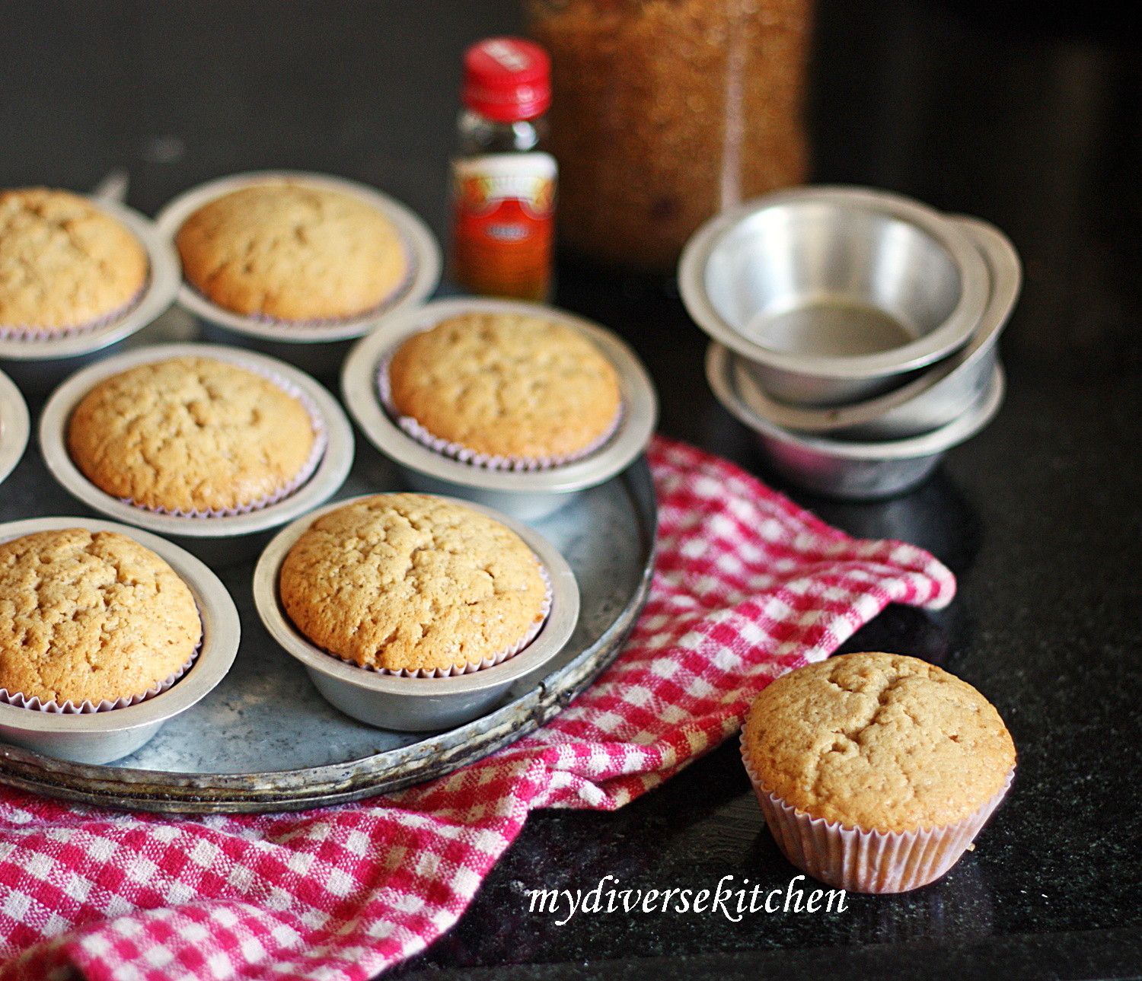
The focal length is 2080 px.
[request] How wide is the muffin at pixel (876, 768) from the gripper's point of view?
[reply] 6.3 cm.
[request] Check whether the small metal tartlet tin at pixel (418, 691) measures more than 20 cm from side to side. Answer yes or no.
[reply] No.
[request] width of the glass bottle with red cap at pixel (502, 173)?
[reply] 3.2 cm.
[request] Measure longest side of the glass bottle with red cap at pixel (502, 173).
[reply] 8.1 cm.
[request] Quick check: width of the red bottle cap at pixel (506, 79)?
[reply] 2.6 cm.
